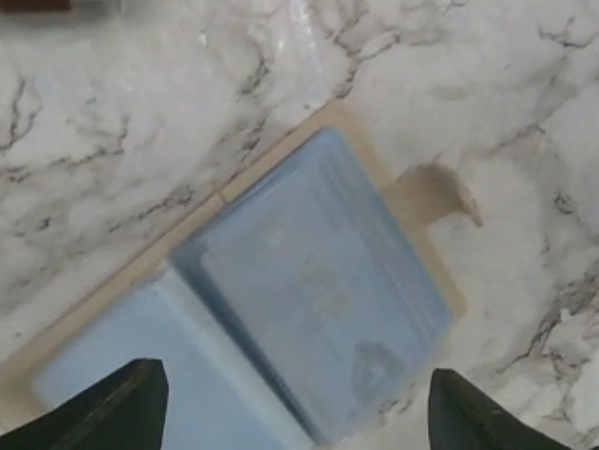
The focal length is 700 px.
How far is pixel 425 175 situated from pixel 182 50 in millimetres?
105

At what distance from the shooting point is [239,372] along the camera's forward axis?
25.0 centimetres

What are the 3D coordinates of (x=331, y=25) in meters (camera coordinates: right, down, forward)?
(0.012, -0.071, 0.259)

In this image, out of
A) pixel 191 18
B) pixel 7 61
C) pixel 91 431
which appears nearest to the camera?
pixel 91 431

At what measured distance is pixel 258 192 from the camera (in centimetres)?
24.2

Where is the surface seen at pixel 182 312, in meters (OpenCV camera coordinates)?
(-0.040, 0.030, 0.239)

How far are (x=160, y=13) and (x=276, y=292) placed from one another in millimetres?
100

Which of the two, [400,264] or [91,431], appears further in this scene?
[400,264]

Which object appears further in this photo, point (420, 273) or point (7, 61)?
point (420, 273)

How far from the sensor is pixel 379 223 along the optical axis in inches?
10.36

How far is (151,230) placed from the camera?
0.237 m

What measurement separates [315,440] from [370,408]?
0.025 m

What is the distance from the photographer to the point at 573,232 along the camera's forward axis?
314 mm

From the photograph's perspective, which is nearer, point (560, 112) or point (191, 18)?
point (191, 18)

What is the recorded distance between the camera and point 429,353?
27.6cm

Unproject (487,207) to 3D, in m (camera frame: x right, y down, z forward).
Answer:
(0.079, -0.007, 0.294)

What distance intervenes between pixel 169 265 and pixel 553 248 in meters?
0.174

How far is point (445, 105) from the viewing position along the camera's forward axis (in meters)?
0.281

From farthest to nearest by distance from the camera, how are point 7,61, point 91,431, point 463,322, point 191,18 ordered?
point 463,322
point 191,18
point 7,61
point 91,431

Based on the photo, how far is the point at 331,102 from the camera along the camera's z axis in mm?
261

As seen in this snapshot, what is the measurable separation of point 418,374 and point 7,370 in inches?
6.19

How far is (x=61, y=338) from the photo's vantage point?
0.741 ft

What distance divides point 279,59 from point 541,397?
0.629ft
